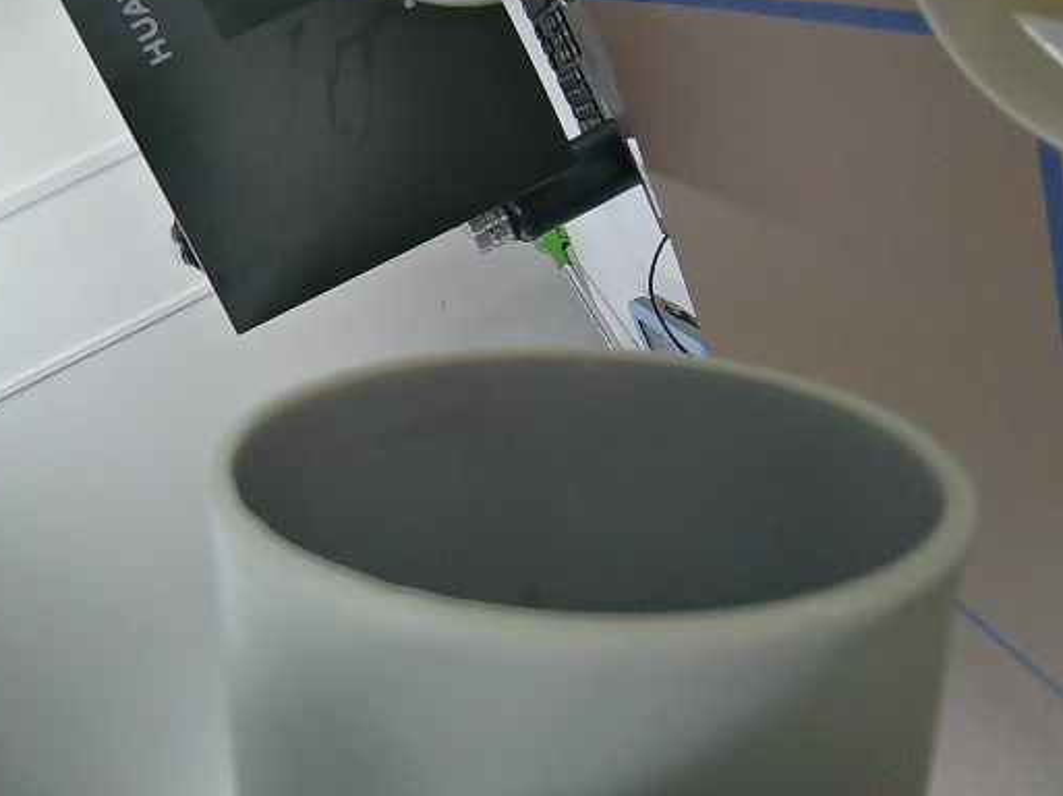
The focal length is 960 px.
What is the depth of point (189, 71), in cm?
75.1
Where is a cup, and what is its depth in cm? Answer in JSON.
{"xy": [614, 591], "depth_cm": 14.1}
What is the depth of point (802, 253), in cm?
58.5
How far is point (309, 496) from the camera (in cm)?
12.8
